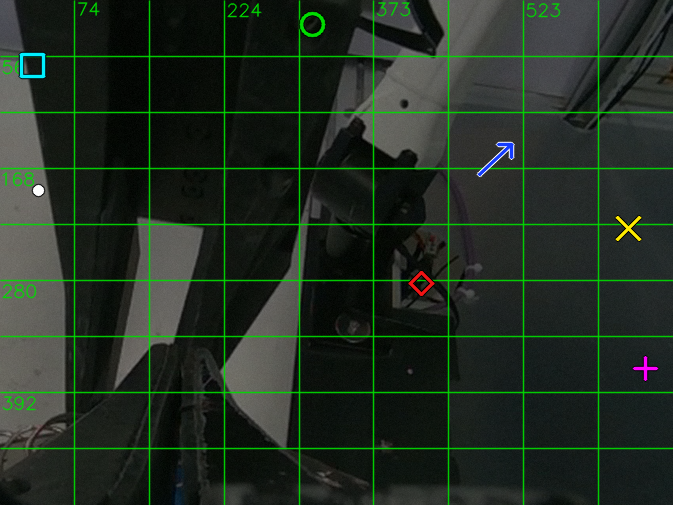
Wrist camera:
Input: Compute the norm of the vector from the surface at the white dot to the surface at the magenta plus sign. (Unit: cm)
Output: about 57.7 centimetres
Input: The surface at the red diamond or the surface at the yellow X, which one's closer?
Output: the surface at the red diamond
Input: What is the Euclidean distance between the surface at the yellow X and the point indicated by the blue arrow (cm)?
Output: about 14.6 centimetres
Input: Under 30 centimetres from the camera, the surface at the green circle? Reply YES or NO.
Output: YES
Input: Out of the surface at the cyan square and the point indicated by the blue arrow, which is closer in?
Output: the surface at the cyan square
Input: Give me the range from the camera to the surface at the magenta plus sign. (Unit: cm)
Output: about 64.1 centimetres
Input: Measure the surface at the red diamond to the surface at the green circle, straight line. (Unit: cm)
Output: about 51.3 centimetres
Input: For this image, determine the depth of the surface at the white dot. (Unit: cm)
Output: about 63.6 centimetres
